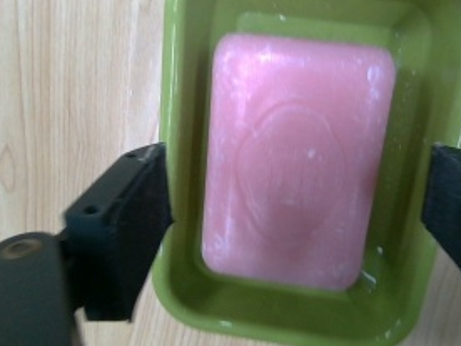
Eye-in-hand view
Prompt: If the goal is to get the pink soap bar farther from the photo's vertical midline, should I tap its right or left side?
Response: left

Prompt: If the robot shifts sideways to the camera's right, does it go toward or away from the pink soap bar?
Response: toward

